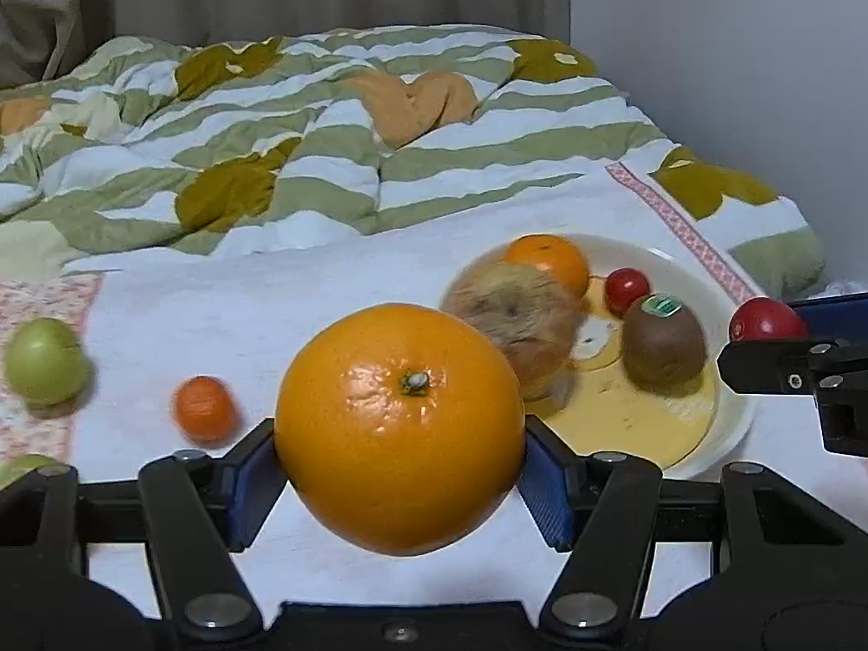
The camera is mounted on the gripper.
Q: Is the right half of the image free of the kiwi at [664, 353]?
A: no
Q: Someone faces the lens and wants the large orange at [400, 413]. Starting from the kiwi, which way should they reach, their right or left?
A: right
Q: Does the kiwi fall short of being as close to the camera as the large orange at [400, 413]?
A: yes
